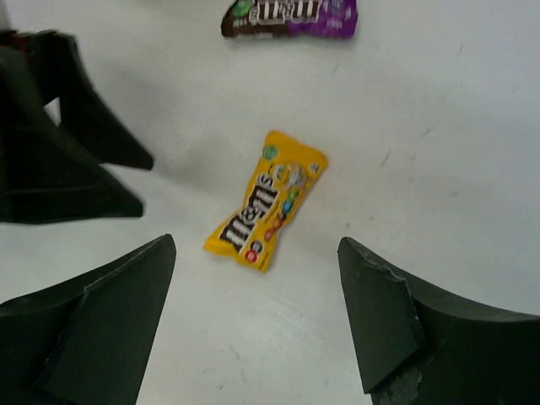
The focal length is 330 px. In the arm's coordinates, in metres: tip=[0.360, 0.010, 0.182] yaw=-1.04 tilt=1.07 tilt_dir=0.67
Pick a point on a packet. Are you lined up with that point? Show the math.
Packet: pixel (289, 168)
Going straight down, the gripper lands at: (310, 254)
Gap right in the image ≈ -0.014 m
Gap up in the image ≈ 0.078 m
Image right, in the arm's axes = (cos(yaw), sin(yaw)) = (cos(-1.04), sin(-1.04)) = (0.506, -0.862)
Image up, in the arm's axes = (-sin(yaw), cos(yaw)) = (0.862, 0.506)
Move = gap right * image right + gap up * image up = -0.014 * (0.506, -0.862) + 0.078 * (0.862, 0.506) = (0.060, 0.052) m
Goal = tip + move = (0.360, 0.010) + (0.060, 0.052) = (0.420, 0.062) m
Length of the move = sqrt(0.060^2 + 0.052^2) = 0.079 m
Lined up (within 0.02 m)? 0.079 >= 0.02, so no
